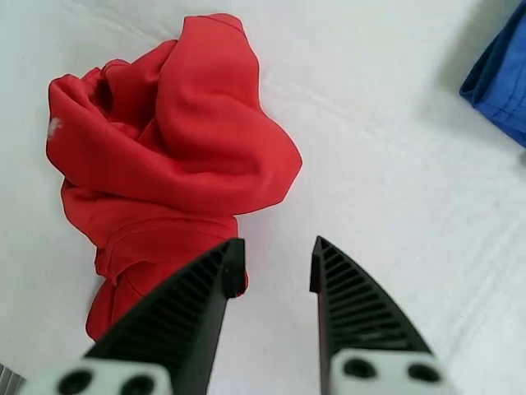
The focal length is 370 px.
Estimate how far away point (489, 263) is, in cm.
23.0
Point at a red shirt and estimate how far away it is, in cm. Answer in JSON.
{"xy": [173, 157], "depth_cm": 20.6}
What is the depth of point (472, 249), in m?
0.231
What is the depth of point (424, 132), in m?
0.230
